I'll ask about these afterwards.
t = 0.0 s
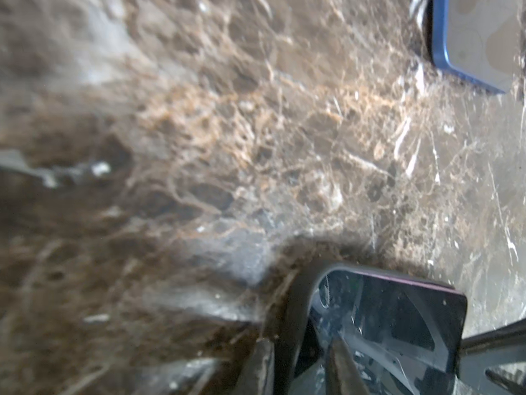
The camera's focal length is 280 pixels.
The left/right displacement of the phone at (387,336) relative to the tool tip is 4.2 centimetres to the right.
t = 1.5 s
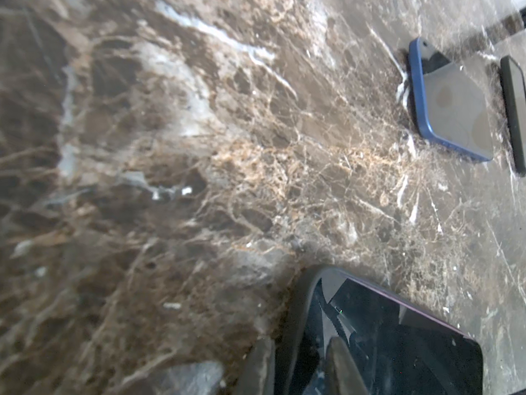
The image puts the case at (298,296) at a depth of 10.5 centimetres.
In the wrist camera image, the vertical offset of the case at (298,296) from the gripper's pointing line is 0.9 centimetres up.
